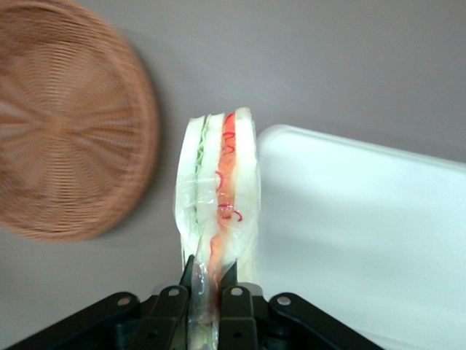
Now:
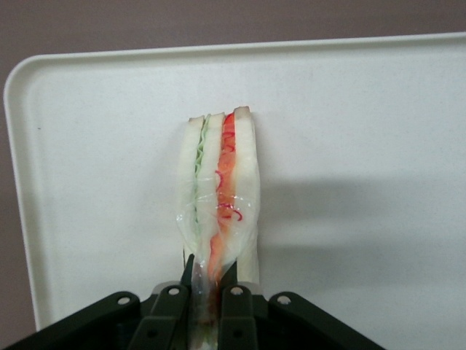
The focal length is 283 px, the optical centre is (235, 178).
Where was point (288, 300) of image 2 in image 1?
on the gripper
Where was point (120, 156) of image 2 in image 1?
[314, 194]
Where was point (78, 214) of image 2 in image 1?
[274, 220]
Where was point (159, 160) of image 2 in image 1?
[337, 203]
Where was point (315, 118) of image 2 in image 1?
[441, 205]
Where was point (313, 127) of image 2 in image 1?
[437, 210]
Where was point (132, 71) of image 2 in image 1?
[340, 147]
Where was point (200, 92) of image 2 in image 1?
[377, 171]
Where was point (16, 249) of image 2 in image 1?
hidden
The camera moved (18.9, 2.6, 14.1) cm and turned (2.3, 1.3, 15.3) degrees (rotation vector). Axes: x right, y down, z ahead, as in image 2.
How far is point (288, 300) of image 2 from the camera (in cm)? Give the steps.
Same point in image 1: it moves with the camera, so can't triangulate
Estimated depth ≈ 10.7 cm
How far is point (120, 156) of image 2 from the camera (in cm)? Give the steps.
Same point in image 1: (314, 194)
Lens distortion: small
With the camera's turn undone = (314, 194) rotated by (-2.3, -1.3, -15.3) degrees = (310, 185)
Disparity in x = 310 − 120 = 190 px
Pixels from centre = 310 − 235 = 75 px
Depth = (focal length × move right − pixels from centre × move ahead) ÷ disparity = (283 × 18.9 − 75 × 14.1) ÷ 190 = (5348.7 − 1057.5) ÷ 190 = 4291.2 ÷ 190 = 22.6 cm
